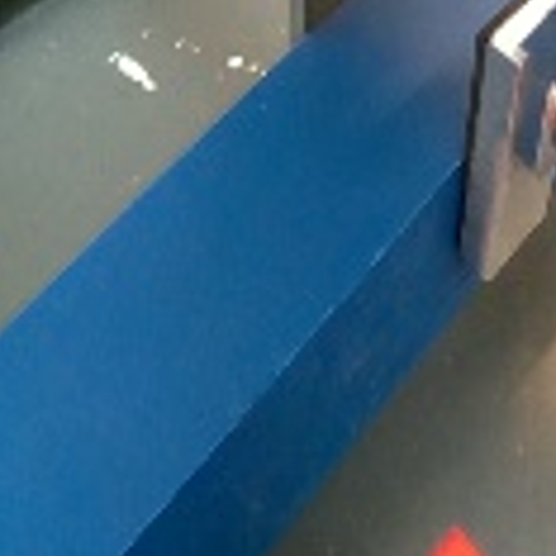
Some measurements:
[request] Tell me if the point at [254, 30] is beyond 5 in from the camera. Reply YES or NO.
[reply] YES.
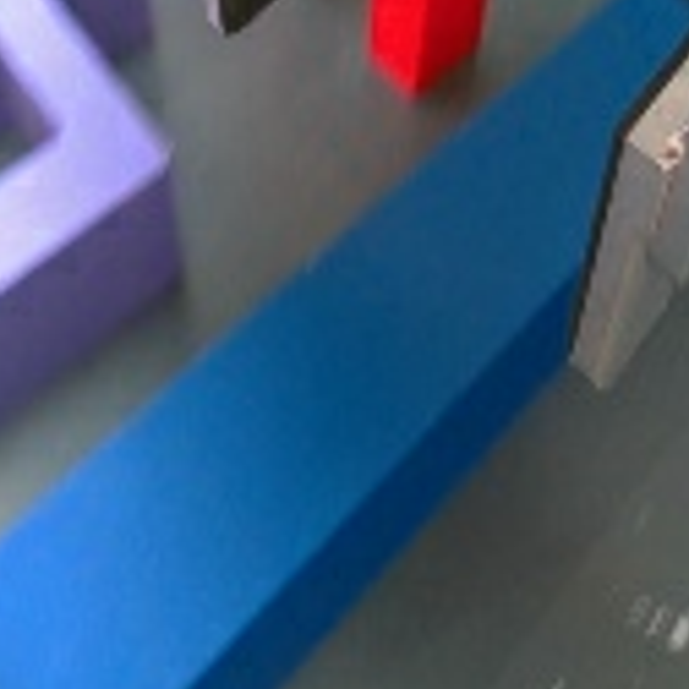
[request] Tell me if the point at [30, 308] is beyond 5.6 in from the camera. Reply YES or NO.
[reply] YES.
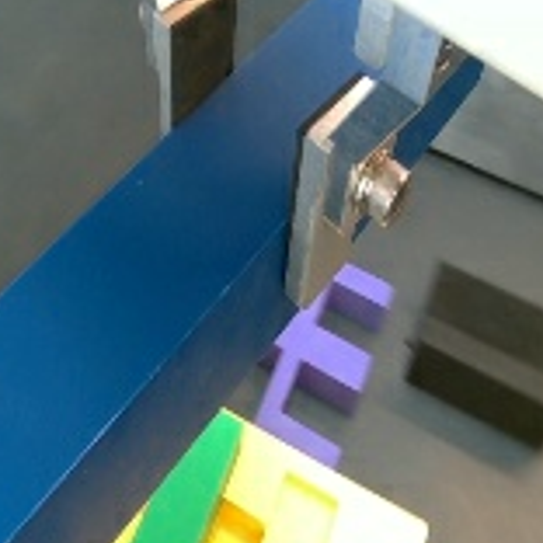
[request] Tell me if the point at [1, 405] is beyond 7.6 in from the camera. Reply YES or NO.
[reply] NO.
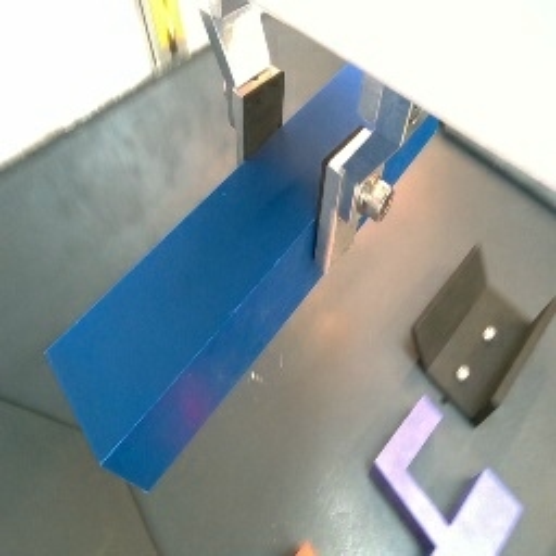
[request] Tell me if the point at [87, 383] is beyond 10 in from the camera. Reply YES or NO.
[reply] NO.
